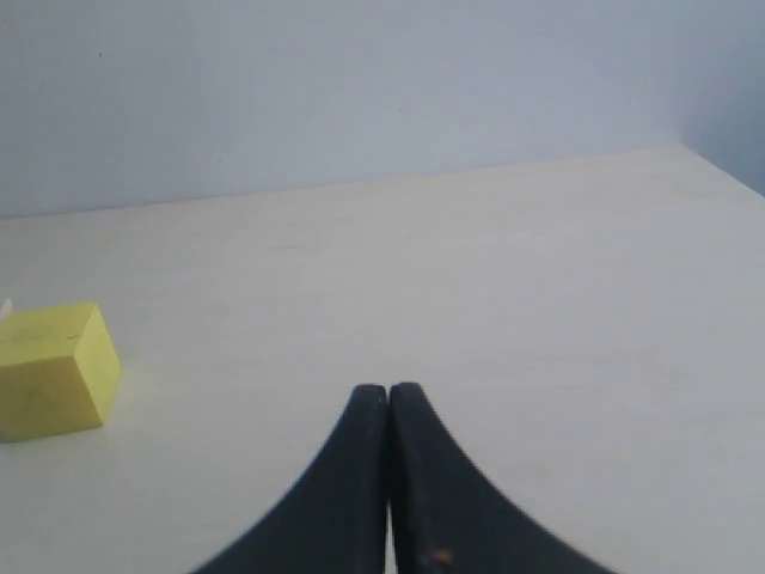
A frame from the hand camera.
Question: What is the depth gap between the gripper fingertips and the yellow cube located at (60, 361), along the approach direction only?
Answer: approximately 8.6 inches

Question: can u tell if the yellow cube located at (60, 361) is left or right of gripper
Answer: left

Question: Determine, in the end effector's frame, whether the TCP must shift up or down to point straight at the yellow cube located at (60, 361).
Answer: down

